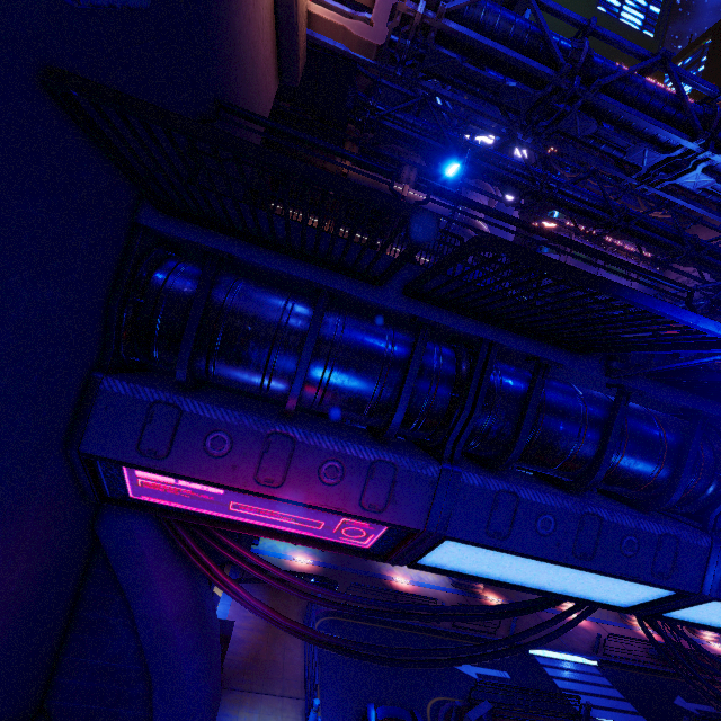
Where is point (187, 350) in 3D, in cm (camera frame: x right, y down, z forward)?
(-226, -12, 470)

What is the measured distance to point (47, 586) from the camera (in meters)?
5.02

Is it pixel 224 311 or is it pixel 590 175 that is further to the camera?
pixel 590 175

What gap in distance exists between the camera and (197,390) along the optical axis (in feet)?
17.8

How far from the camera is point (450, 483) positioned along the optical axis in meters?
5.25

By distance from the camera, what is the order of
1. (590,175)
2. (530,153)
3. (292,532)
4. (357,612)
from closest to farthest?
(292,532)
(357,612)
(590,175)
(530,153)

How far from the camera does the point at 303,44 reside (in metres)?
8.45

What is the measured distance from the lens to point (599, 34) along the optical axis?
10898 millimetres

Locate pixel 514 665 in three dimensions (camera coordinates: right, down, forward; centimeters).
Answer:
(762, 1511, 1788)

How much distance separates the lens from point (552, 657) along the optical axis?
19328 mm

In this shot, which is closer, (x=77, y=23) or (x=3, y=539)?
(x=77, y=23)

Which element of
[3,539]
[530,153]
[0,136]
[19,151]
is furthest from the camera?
[530,153]

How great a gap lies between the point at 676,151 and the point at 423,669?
72.9ft

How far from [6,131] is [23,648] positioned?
6.31 m

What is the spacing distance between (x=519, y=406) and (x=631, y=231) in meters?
22.7

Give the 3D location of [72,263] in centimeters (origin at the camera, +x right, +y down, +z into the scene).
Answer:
(-287, -97, 359)

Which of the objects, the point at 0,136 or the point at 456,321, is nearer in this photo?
the point at 0,136

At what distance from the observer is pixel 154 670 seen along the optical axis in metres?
6.04

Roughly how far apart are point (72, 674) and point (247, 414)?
585 cm

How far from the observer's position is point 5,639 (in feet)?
14.4

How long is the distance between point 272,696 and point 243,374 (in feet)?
44.1

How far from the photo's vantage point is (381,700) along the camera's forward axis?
44.8 ft

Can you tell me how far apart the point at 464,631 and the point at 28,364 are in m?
22.9
